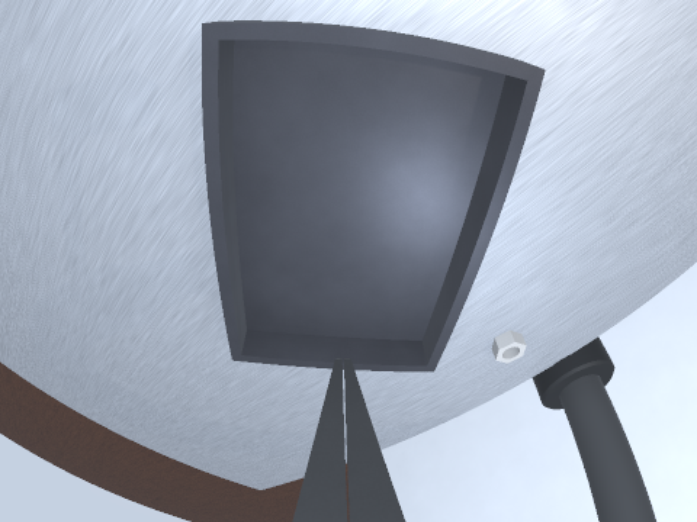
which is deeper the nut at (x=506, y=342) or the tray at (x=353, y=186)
Farther: the nut
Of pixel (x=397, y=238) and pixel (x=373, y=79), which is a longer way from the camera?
Probably pixel (x=397, y=238).
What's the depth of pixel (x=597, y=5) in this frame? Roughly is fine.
5 inches from the camera.
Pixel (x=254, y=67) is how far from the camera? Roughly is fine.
6 inches.
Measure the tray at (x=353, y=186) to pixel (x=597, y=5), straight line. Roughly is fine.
Approximately 7 inches.
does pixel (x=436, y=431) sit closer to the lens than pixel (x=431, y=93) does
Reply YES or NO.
NO.
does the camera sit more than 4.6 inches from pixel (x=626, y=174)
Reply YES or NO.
YES.
